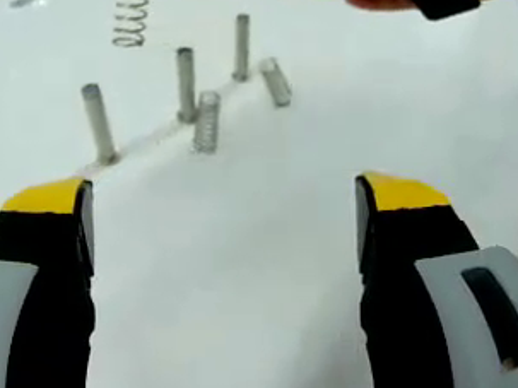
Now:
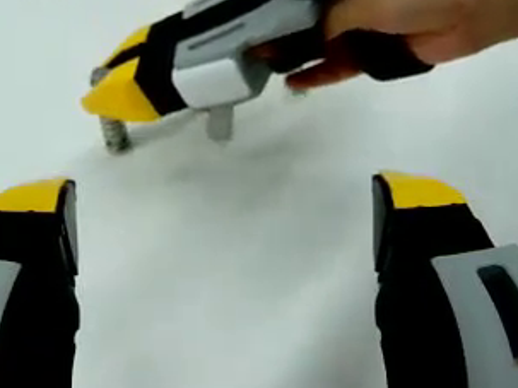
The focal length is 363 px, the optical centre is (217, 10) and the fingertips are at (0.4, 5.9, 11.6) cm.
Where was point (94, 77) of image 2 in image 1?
[87, 93]
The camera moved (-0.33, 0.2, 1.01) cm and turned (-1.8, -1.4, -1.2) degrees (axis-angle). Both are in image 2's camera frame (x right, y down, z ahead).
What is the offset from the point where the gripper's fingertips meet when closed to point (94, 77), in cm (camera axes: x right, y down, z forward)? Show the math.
Same point in image 1: (87, 93)
Lens distortion: small
With the camera's turn undone = (87, 93) rotated by (1.8, 1.4, 1.2) degrees = (96, 78)
Shift in x = 96 − 94 = 2 px, too small to triangulate
Estimated depth ≈ 18.8 cm
Right of the camera ≈ -6.7 cm
Down from the camera ≈ 3.7 cm
Offset = (right, down, depth) − fingertips = (-6.7, 3.7, 18.8) − (0.4, 5.9, 11.6) = (-7.1, -2.2, 7.2) cm
Between the fingers? no
